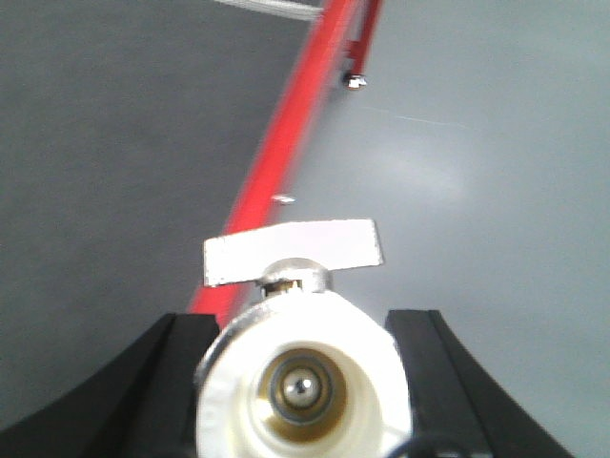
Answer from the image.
The depth of the flat silvery handle at 293,252 is 0.13 metres.
Of the surface at 456,267 and the white valve at 303,383, the shallower in depth is the white valve at 303,383.
The distance of the white valve at 303,383 from the flat silvery handle at 293,252 is about 0.04 metres.
The camera is separated from the surface at 543,302 by 1.36 metres.
Between the surface at 237,276 and the surface at 545,398, the one that comes first in depth is the surface at 237,276.
The distance from the surface at 237,276 to the surface at 543,302 is 1.46 metres.
